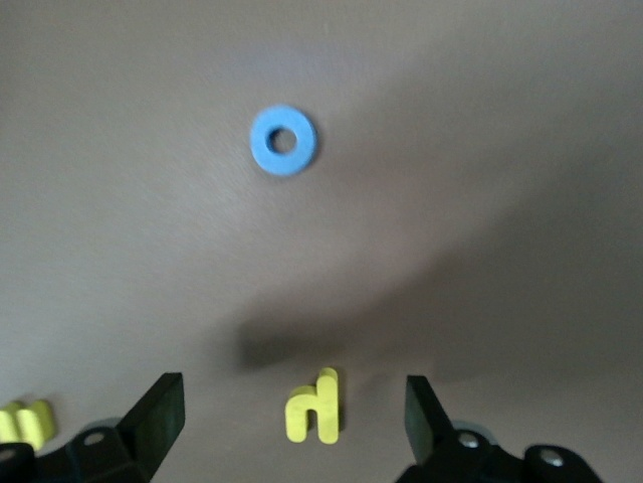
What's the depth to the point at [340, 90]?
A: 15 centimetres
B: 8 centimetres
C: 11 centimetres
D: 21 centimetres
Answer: A: 15 centimetres
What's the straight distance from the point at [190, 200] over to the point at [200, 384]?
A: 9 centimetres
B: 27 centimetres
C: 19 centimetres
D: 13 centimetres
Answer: A: 9 centimetres
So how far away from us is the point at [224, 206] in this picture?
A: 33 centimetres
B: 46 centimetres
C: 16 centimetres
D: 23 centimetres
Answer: C: 16 centimetres
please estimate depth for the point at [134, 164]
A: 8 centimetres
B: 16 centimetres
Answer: B: 16 centimetres
